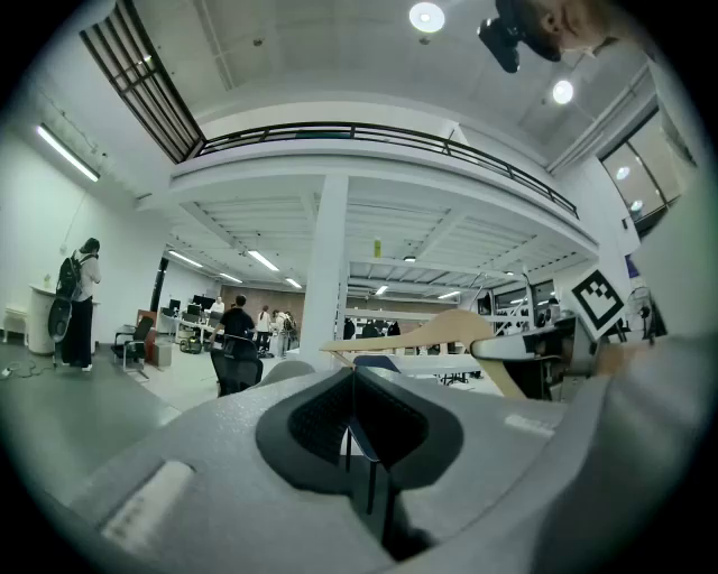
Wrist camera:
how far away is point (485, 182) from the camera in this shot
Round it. Close to 1.5 metres.
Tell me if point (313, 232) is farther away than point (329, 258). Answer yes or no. Yes.
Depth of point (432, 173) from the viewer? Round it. I'd estimate 1.5 metres.
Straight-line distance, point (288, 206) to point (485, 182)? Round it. approx 2.6 metres
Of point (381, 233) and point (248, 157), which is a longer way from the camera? Point (381, 233) is further.
